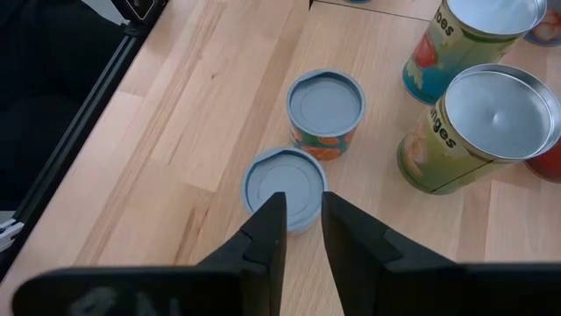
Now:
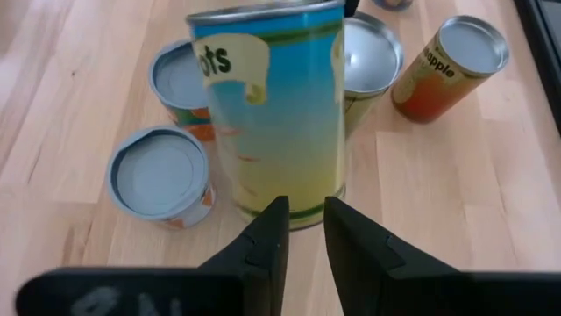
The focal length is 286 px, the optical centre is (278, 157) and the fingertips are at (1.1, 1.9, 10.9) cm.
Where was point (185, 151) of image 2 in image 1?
[307, 173]
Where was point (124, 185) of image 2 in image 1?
[252, 191]
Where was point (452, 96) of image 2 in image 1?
out of view
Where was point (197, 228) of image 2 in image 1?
[300, 239]
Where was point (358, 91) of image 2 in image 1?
[497, 156]
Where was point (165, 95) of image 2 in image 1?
[295, 117]
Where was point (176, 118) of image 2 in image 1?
[300, 138]
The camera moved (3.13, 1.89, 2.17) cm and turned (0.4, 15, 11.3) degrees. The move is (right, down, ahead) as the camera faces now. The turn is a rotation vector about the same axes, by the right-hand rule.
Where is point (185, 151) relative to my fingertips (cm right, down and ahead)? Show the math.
Match in image 1: (307, 173)
Lens distortion: small
Corrected for the turn = (307, 173) rotated by (-0.4, -15, -11.3) degrees = (235, 177)
Disparity in x = 235 - 185 = 50 px
Pixels from centre = 235 - 278 = -43 px
Depth = (focal length * move right - pixels from centre * move ahead) / disparity = (286 * 3.13 - (-43) * 2.17) / 50 = (895.18 - (-93.31)) / 50 = 988.49 / 50 = 19.8 cm
Right of the camera = (x - centre x) * depth / focal length = (185 - 278) * 19.8 / 286 = -6.4 cm
Down from the camera = (y - centre y) * depth / focal length = (151 - 157) * 19.8 / 286 = -0.4 cm
Offset = (right, down, depth) - fingertips = (-6.4, -0.4, 19.8) - (1.1, 1.9, 10.9) = (-7.5, -2.3, 8.9) cm
Would closing now pinch that exact spot? no
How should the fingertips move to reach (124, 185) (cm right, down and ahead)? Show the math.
Match in image 1: (252, 191)
Lens distortion: small
Corrected for the turn = (252, 191) rotated by (-0.4, -15, -11.3) degrees = (181, 207)
Disparity in x = 181 - 124 = 57 px
Pixels from centre = 181 - 278 = -97 px
Depth = (focal length * move right - pixels from centre * move ahead) / disparity = (286 * 3.13 - (-97) * 2.17) / 57 = (895.18 - (-210.49)) / 57 = 1105.67 / 57 = 19.4 cm
Right of the camera = (x - centre x) * depth / focal length = (124 - 278) * 19.4 / 286 = -10.4 cm
Down from the camera = (y - centre y) * depth / focal length = (185 - 157) * 19.4 / 286 = 1.9 cm
Offset = (right, down, depth) - fingertips = (-10.4, 1.9, 19.4) - (1.1, 1.9, 10.9) = (-11.5, 0.0, 8.5) cm
Would closing now pinch that exact spot? no
